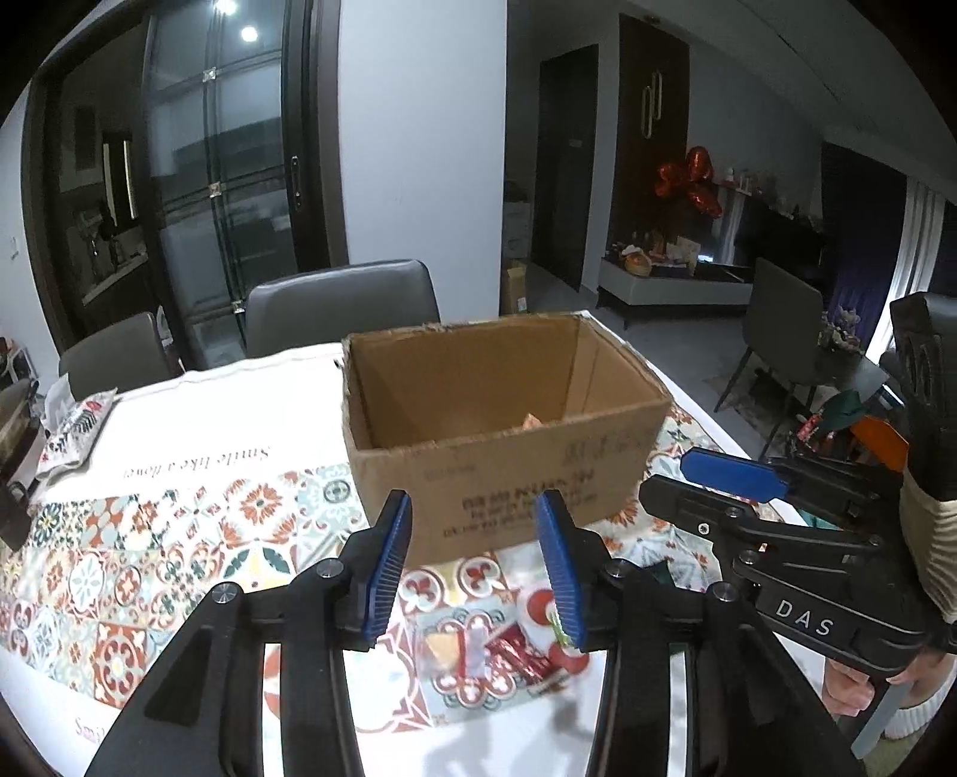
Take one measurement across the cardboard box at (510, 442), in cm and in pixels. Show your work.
Actual span ≈ 20.1 cm
Edge pixels: (495, 320), (523, 541)
Span in pixels = √((523 − 495)² + (541 − 320)²) = 223 px
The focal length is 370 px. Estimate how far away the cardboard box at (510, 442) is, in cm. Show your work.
Distance from the camera = focal length × actual span ÷ span in pixels = 370 × 20.1 ÷ 223 = 33.3 cm
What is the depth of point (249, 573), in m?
0.276
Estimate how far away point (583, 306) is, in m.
2.565
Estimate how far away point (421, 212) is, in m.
1.195
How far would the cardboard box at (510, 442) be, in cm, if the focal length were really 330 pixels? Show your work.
Distance from the camera = focal length × actual span ÷ span in pixels = 330 × 20.1 ÷ 223 = 29.7 cm
